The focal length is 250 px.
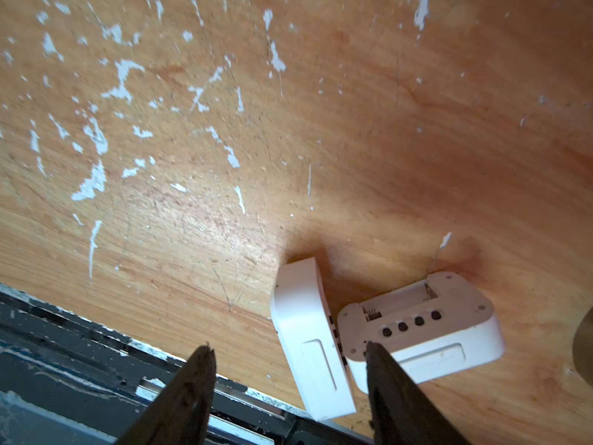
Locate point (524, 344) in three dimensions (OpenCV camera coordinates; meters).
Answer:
(0.180, 0.089, 0.204)

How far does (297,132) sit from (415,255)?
0.391 ft

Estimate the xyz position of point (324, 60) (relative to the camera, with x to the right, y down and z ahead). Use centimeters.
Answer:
(1.7, -9.5, 15.5)

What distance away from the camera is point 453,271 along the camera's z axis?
18.9cm

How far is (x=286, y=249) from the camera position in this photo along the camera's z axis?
19.0 cm

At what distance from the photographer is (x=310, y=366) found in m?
0.15

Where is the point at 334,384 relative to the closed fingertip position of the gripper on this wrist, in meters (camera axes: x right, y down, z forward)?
(0.025, 0.042, 0.056)

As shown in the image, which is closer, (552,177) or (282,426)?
(552,177)

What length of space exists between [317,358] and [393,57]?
17.6cm

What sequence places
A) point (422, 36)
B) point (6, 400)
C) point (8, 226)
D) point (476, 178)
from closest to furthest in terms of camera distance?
point (422, 36), point (476, 178), point (8, 226), point (6, 400)

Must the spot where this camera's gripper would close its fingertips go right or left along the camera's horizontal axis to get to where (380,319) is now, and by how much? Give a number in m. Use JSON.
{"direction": "right", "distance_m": 0.058}

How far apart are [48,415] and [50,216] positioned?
8.03 inches

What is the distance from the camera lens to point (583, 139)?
0.535 feet

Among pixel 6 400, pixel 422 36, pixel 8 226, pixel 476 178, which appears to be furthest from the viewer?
pixel 6 400

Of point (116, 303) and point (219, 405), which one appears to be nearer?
point (116, 303)

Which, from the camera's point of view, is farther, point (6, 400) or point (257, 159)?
point (6, 400)

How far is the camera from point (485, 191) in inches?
6.83

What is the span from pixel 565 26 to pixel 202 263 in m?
0.27

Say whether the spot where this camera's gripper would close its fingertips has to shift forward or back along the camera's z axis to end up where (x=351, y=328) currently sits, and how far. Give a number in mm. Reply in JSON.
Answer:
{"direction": "forward", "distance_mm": 78}

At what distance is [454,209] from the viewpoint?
177 mm

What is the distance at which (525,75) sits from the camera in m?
0.15

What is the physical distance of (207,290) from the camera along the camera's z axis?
20.2 centimetres

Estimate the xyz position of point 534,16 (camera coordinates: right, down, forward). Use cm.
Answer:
(13.8, -11.2, 14.6)

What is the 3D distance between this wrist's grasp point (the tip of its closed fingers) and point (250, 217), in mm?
107

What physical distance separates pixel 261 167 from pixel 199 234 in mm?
69

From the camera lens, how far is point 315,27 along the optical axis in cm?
15.1

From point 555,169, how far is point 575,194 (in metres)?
0.02
